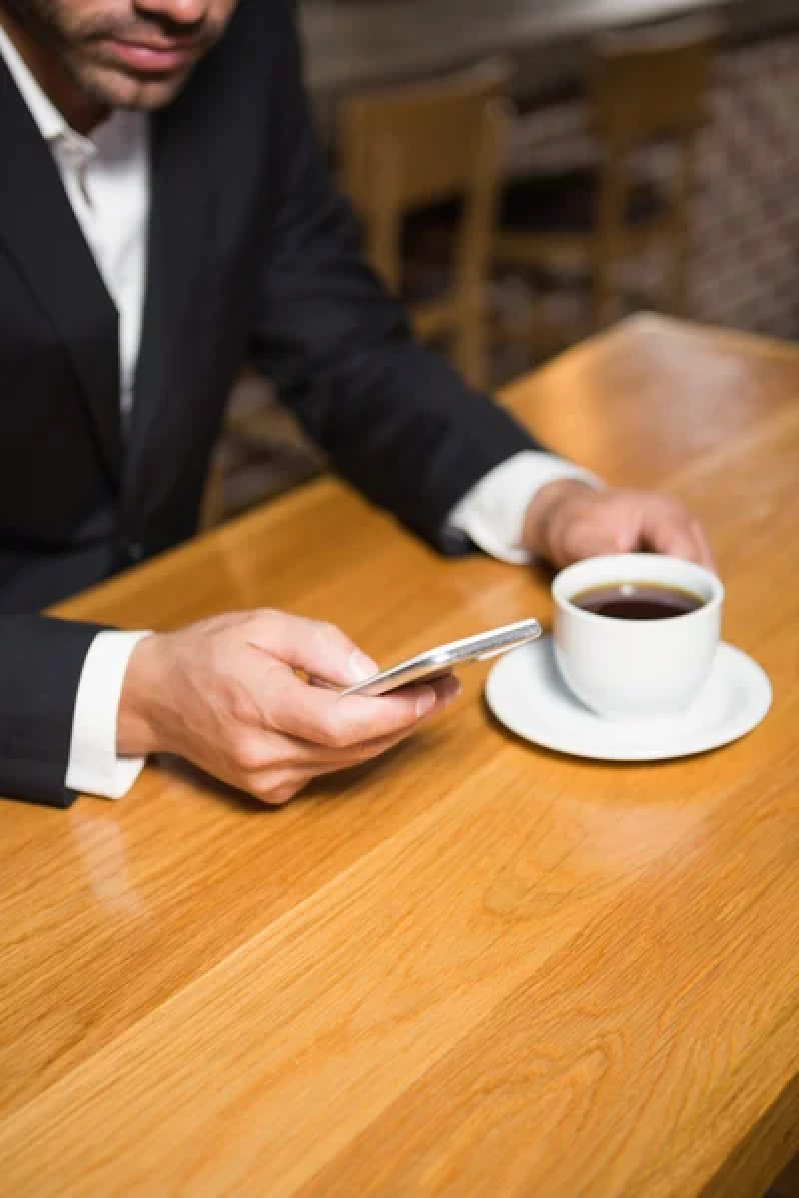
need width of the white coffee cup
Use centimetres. About 8.7 cm, judging by the image.
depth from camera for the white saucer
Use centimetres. It's 117.4 cm away.
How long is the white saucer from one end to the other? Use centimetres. Estimated 15.0 cm.
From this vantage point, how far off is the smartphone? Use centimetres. Approximately 106.1 cm.
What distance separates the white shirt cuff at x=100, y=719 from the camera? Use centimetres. 119.3 cm, roughly.
